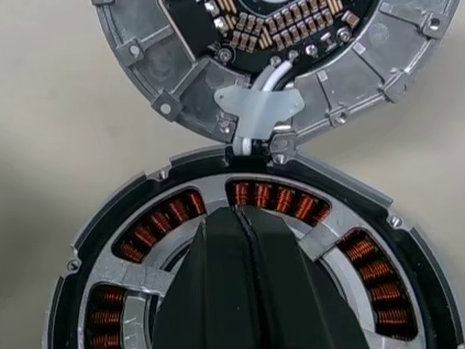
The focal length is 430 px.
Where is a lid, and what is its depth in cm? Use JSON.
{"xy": [314, 8], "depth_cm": 10.5}
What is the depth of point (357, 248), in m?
0.10
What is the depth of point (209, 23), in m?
0.11
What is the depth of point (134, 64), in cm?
11.1
